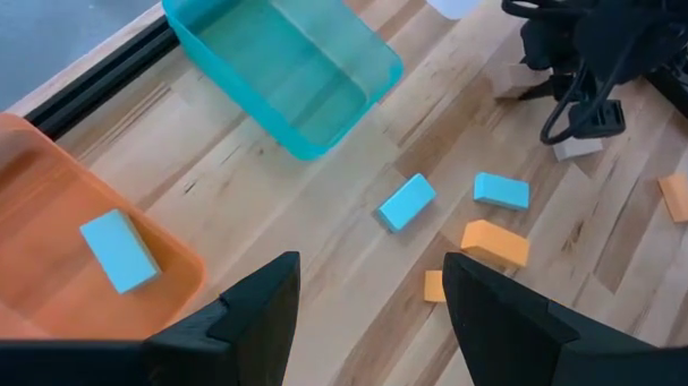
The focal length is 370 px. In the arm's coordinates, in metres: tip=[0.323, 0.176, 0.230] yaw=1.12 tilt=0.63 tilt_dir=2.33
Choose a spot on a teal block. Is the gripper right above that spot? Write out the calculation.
Teal block: pixel (502, 191)
Where the gripper would land: (292, 287)
Gap right in the picture ~ 0.226 m
Gap up in the picture ~ 0.103 m
Picture right, in the arm's axes = (cos(yaw), sin(yaw)) = (cos(1.12), sin(1.12)) = (0.436, 0.900)
Picture up, in the arm's axes = (-sin(yaw), cos(yaw)) = (-0.900, 0.436)
Move = gap right * picture right + gap up * picture up = 0.226 * (0.436, 0.900) + 0.103 * (-0.900, 0.436) = (0.006, 0.248) m
Goal = tip + move = (0.323, 0.176) + (0.006, 0.248) = (0.329, 0.424) m
Length of the move = sqrt(0.006**2 + 0.248**2) = 0.248 m
Lined up (within 0.02 m)? 0.248 >= 0.02, so no
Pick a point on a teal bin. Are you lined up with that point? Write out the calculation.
Teal bin: pixel (290, 52)
Where the gripper would land: (292, 287)
Gap right in the picture ~ -0.010 m
Gap up in the picture ~ 0.239 m
Picture right, in the arm's axes = (cos(yaw), sin(yaw)) = (cos(1.12), sin(1.12)) = (0.436, 0.900)
Picture up, in the arm's axes = (-sin(yaw), cos(yaw)) = (-0.900, 0.436)
Move = gap right * picture right + gap up * picture up = -0.010 * (0.436, 0.900) + 0.239 * (-0.900, 0.436) = (-0.219, 0.095) m
Goal = tip + move = (0.323, 0.176) + (-0.219, 0.095) = (0.104, 0.271) m
Length of the move = sqrt((-0.219)**2 + 0.095**2) = 0.239 m
Lined up (within 0.02 m)? 0.239 >= 0.02, so no
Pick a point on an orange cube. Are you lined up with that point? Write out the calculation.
Orange cube: pixel (492, 243)
Where the gripper would land: (292, 287)
Gap right in the picture ~ 0.196 m
Gap up in the picture ~ 0.042 m
Picture right, in the arm's axes = (cos(yaw), sin(yaw)) = (cos(1.12), sin(1.12)) = (0.436, 0.900)
Picture up, in the arm's axes = (-sin(yaw), cos(yaw)) = (-0.900, 0.436)
Move = gap right * picture right + gap up * picture up = 0.196 * (0.436, 0.900) + 0.042 * (-0.900, 0.436) = (0.048, 0.195) m
Goal = tip + move = (0.323, 0.176) + (0.048, 0.195) = (0.371, 0.371) m
Length of the move = sqrt(0.048**2 + 0.195**2) = 0.201 m
Lined up (within 0.02 m)? 0.201 >= 0.02, so no
